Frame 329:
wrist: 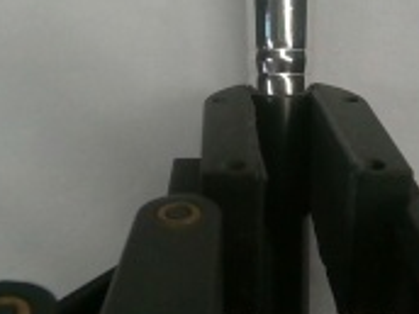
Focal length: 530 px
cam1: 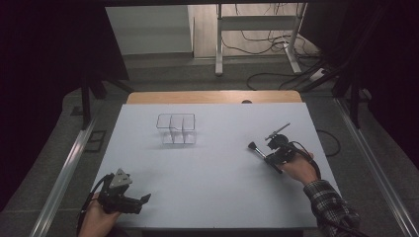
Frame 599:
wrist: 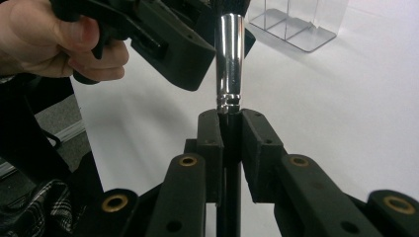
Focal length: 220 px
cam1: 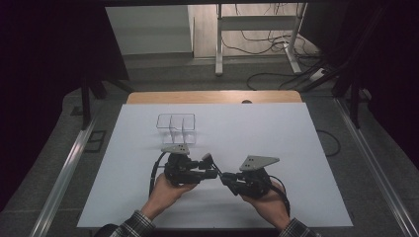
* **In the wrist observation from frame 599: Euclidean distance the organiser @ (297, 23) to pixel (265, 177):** 25.7 cm.
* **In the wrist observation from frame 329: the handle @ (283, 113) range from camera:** 9.1 cm.
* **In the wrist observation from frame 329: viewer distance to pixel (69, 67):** 12.2 cm.
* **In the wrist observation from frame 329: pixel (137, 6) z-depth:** 12.0 cm.
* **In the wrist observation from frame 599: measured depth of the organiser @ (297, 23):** 26.9 cm.
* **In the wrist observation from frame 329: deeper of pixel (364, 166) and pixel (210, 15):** Pixel (210, 15).
